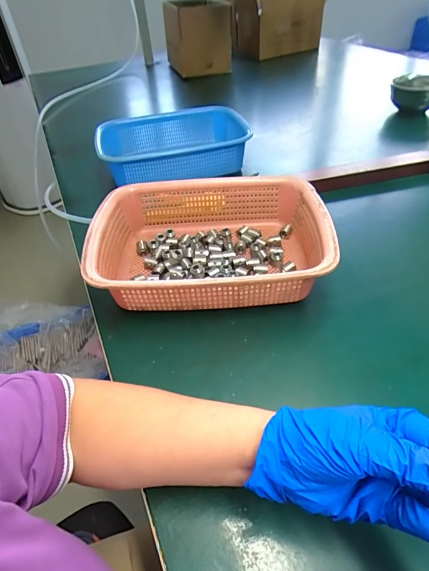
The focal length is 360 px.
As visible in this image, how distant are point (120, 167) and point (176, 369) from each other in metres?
0.428

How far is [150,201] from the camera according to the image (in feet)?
1.808

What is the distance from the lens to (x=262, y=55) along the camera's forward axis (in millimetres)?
1335

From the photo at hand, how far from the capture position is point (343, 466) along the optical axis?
0.704 feet

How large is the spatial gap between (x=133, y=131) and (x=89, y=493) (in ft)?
2.377

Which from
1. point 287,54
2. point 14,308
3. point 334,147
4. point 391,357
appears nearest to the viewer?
point 391,357

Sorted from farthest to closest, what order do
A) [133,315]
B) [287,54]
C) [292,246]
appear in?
1. [287,54]
2. [292,246]
3. [133,315]

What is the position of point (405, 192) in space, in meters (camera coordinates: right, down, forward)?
(0.339, -0.166, 0.644)

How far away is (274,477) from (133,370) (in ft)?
0.663

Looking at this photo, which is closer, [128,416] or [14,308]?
[128,416]

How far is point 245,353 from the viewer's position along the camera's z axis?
40.5 centimetres

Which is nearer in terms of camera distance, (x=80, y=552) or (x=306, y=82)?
(x=80, y=552)

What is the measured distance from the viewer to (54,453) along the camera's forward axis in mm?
265

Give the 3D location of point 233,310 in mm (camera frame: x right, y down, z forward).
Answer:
(24, 31, 448)

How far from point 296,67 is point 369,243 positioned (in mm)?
1039

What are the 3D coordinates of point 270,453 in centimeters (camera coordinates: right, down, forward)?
(3.7, 11.1, 23.9)

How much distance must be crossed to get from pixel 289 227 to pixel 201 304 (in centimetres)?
19.7

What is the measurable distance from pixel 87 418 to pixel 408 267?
1.429 ft

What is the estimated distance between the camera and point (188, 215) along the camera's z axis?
0.564 meters

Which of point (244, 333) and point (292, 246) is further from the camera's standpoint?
point (292, 246)

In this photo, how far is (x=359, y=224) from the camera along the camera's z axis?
21.89 inches

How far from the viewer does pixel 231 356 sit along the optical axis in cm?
40.3

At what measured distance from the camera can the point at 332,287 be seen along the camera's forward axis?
46.4 centimetres
